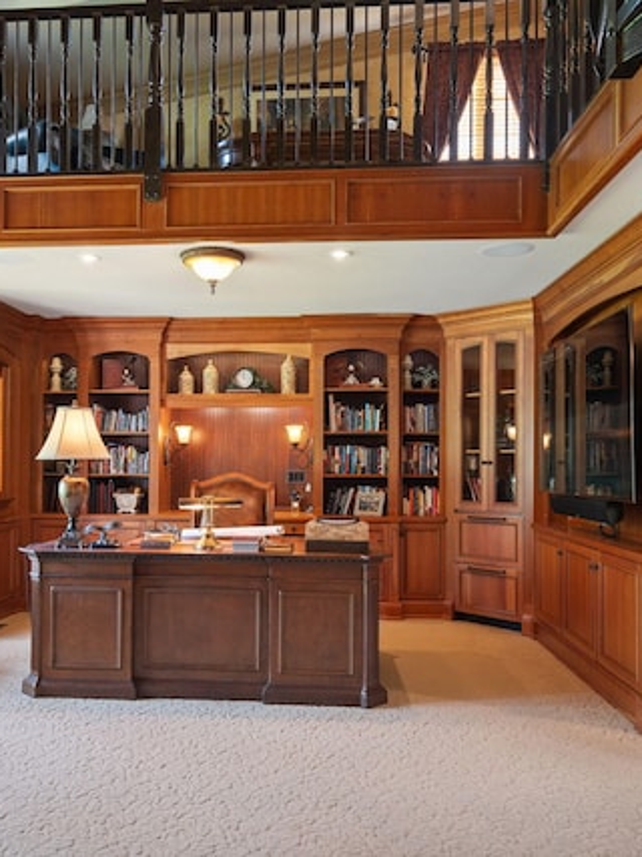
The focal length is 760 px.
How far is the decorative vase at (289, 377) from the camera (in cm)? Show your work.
Edges: (288, 354), (288, 394)
Real size: about 35.8 cm
Size in the image = 394 - 354 = 40 px
Distance from the camera = focal length * real size / size in the image = 760 * 35.8 / 40 = 680.2 cm
